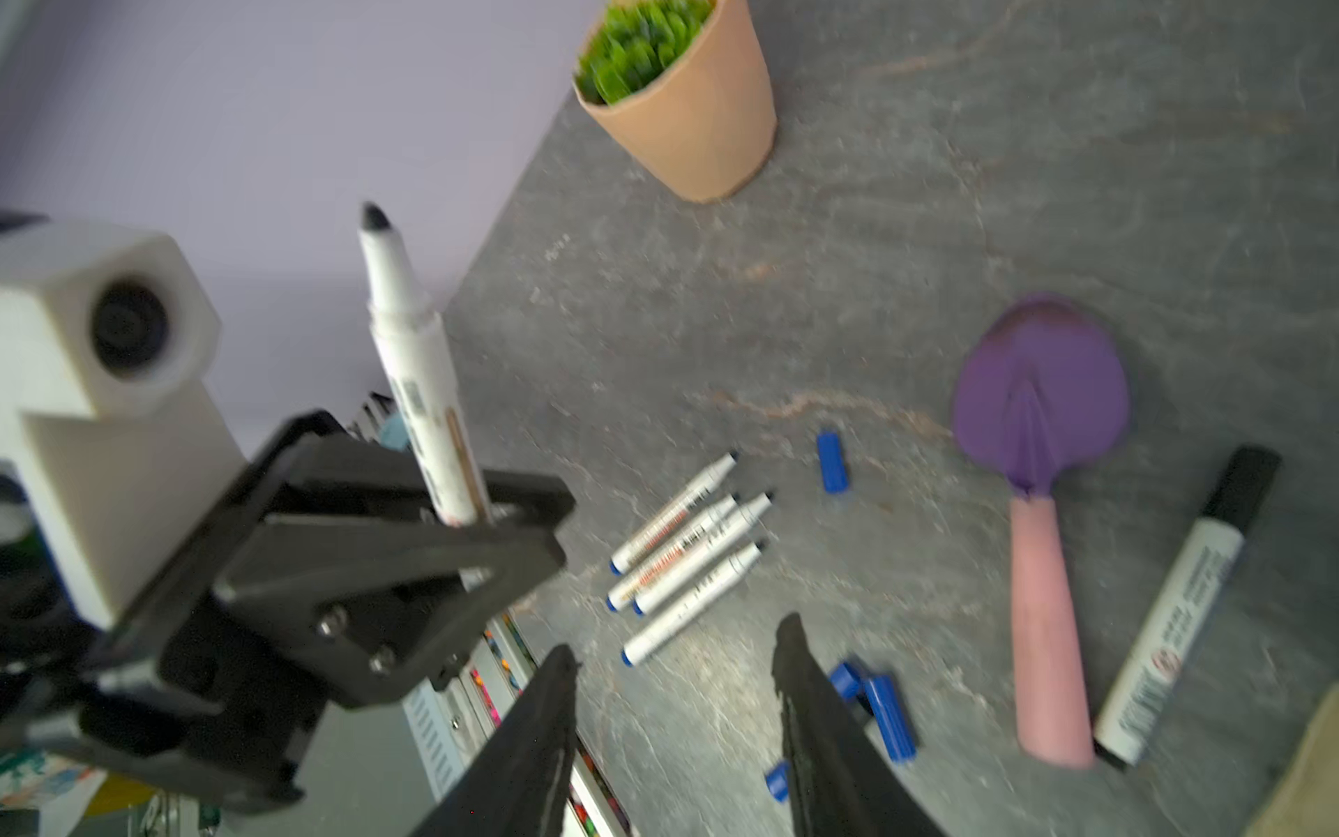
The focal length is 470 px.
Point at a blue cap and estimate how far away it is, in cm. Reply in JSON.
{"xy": [830, 446], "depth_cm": 29.1}
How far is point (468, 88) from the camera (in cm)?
57.3
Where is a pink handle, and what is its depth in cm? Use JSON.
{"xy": [1048, 692], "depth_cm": 19.5}
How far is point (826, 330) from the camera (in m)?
0.324
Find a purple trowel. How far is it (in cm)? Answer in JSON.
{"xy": [1043, 396], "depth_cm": 22.4}
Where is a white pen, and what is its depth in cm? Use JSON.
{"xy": [648, 536], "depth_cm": 34.0}
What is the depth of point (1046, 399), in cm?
22.3
